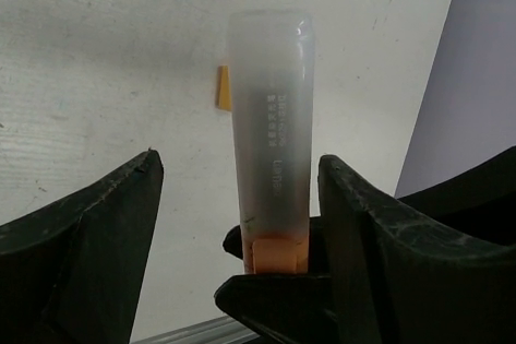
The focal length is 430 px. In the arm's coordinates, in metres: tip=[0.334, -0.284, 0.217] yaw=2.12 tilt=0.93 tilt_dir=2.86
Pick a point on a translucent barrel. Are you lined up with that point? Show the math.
Translucent barrel: pixel (271, 109)
Where the gripper would land if it went straight down: (238, 161)
Offset right in the picture ≈ -0.009 m (measured parallel to the ground, though from here the point appears right of the landing spot)
Offset up in the picture ≈ 0.026 m
Picture right, in the arm's axes = (cos(yaw), sin(yaw)) = (cos(2.12), sin(2.12)) = (-0.522, 0.853)
Picture up, in the arm's axes = (-sin(yaw), cos(yaw)) = (-0.853, -0.522)
Move = offset right · picture right + offset up · picture up = -0.009 · (-0.522, 0.853) + 0.026 · (-0.853, -0.522) = (-0.017, -0.021) m
Target = tip + move = (0.334, -0.284) + (-0.017, -0.021) = (0.317, -0.305) m
Distance to move = √((-0.017)² + (-0.021)²) = 0.027 m
Lined up (within 0.02 m)? 0.027 ≥ 0.02, so no
